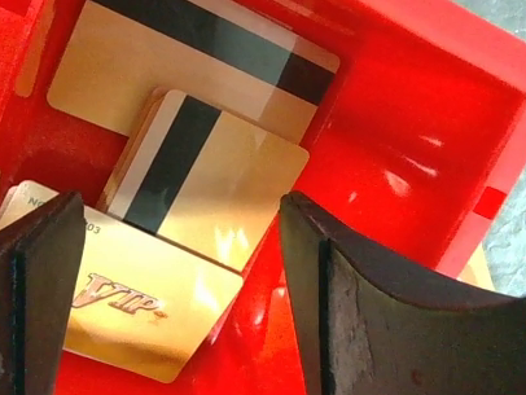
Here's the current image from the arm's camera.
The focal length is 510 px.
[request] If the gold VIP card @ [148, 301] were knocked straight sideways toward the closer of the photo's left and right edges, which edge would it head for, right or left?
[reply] Left
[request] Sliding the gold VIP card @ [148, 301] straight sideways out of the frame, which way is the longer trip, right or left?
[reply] Right
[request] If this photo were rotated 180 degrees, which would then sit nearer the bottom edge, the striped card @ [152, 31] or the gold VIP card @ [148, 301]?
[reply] The striped card
